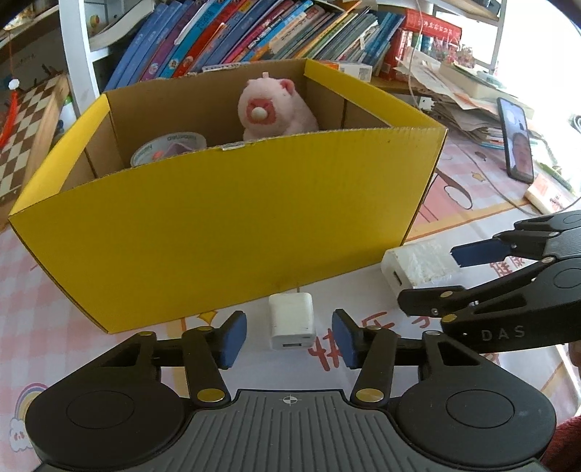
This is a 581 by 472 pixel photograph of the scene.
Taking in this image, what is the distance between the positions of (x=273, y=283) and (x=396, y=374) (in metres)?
0.102

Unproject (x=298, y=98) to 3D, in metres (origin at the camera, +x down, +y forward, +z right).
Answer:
(-0.151, 0.241, 0.007)

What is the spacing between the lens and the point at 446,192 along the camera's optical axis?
0.289 meters

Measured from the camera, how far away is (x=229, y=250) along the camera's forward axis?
140 millimetres

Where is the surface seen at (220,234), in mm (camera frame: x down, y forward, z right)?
(-8, 129, -35)

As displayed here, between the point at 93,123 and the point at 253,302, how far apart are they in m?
0.212

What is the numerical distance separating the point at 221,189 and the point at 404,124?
0.130 metres

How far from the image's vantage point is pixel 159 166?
0.091m

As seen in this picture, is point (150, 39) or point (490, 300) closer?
point (490, 300)

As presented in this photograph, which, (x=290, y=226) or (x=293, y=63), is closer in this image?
(x=290, y=226)

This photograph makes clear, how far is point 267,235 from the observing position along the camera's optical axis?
5.58 inches

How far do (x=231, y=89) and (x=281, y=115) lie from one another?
81 millimetres

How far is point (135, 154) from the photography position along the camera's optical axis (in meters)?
0.238

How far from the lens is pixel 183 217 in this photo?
0.113 meters

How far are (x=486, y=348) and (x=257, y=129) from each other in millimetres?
247

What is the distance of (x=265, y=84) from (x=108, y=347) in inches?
10.09

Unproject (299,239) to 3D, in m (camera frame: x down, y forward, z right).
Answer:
(-0.006, 0.153, 0.004)

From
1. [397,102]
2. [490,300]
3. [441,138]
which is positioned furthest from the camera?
[397,102]

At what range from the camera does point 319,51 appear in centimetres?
44.8

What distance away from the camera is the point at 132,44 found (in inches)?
12.69

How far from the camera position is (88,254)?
0.105m

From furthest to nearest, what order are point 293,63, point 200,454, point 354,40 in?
point 354,40
point 293,63
point 200,454

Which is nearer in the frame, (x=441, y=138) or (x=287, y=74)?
(x=441, y=138)
